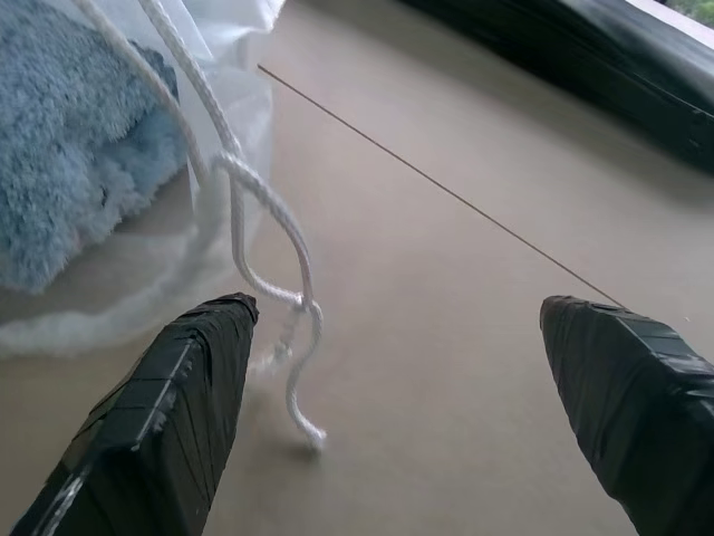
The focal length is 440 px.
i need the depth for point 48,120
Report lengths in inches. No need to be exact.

Approximately 4 in.

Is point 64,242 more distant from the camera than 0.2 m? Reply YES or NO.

NO

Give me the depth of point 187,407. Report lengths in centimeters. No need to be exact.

I'd say 6 cm.

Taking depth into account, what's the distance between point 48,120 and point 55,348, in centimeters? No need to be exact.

Best guess: 6 cm.

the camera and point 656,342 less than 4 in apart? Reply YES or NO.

YES

